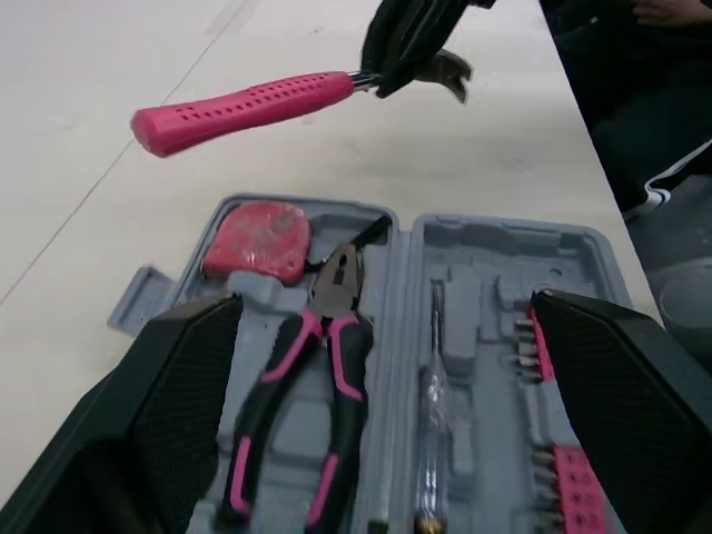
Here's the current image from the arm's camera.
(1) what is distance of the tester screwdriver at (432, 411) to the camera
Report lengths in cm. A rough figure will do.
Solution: Maybe 20 cm.
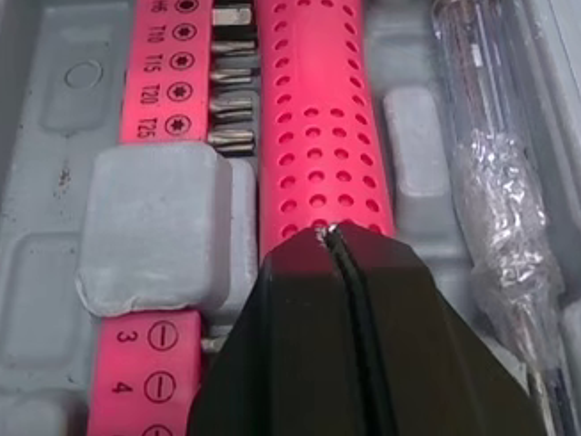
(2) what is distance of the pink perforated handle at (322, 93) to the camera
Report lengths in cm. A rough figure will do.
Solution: Maybe 12 cm.
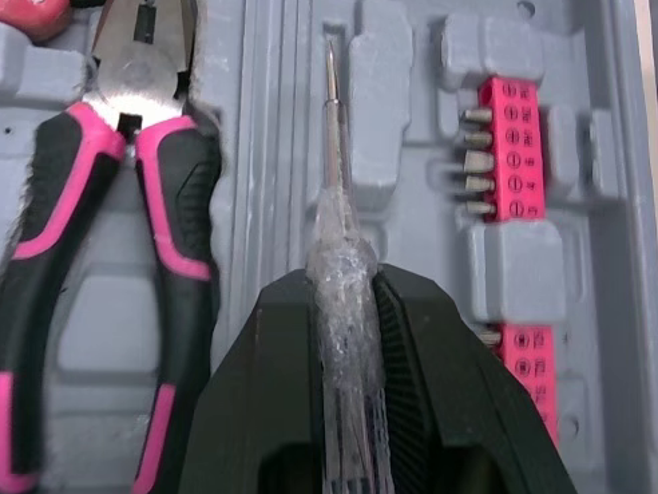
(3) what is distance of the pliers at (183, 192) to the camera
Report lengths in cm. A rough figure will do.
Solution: Maybe 14 cm.
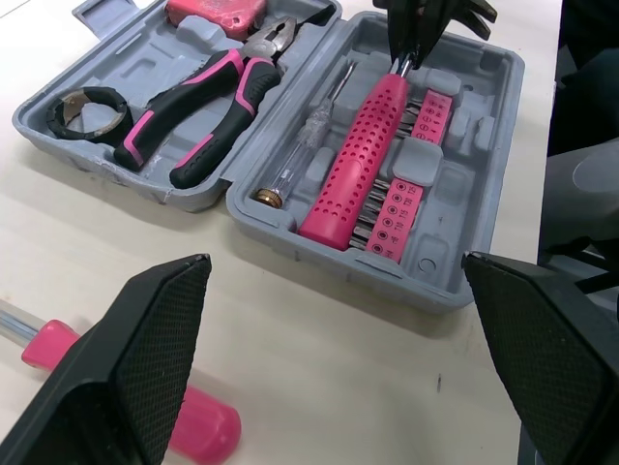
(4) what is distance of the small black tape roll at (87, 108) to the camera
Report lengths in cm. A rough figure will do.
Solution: Maybe 21 cm.
